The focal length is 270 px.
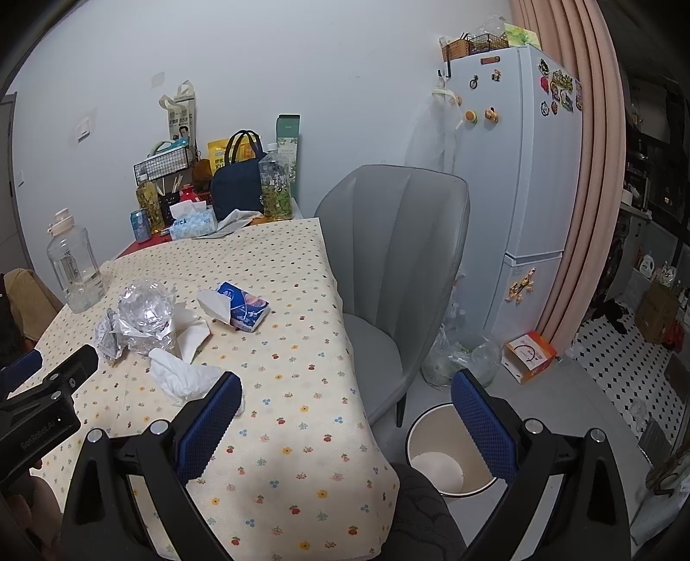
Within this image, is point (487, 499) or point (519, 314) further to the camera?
point (519, 314)

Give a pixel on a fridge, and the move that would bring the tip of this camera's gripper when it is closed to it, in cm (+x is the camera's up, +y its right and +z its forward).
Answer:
(543, 172), offset (49.1, 73.1, 56.0)

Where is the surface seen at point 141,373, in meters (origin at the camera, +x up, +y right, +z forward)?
(-0.100, -0.262, 0.256)

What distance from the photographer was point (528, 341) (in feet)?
3.69

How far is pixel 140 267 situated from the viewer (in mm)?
524

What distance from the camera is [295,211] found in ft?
2.74

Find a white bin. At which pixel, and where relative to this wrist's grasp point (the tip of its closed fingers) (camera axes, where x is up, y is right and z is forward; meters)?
[448, 452], offset (-0.431, 0.309, 0.517)

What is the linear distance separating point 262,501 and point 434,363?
100.5 cm

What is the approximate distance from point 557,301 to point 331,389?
1.36 meters

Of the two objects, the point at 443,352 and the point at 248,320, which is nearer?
the point at 248,320

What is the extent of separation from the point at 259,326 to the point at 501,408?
0.31m

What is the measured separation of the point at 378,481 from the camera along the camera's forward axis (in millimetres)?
183

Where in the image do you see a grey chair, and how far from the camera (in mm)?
(400, 241), 668 mm

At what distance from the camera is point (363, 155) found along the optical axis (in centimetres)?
107.5

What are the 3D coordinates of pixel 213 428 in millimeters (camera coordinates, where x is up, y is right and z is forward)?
(-48, -48, 79)

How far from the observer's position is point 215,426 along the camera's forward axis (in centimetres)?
8.0

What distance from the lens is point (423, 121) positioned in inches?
39.64

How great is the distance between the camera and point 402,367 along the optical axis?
0.65m

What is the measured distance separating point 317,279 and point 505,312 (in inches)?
37.65

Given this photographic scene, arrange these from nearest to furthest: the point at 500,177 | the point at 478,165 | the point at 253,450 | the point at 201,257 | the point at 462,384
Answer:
1. the point at 462,384
2. the point at 253,450
3. the point at 201,257
4. the point at 500,177
5. the point at 478,165
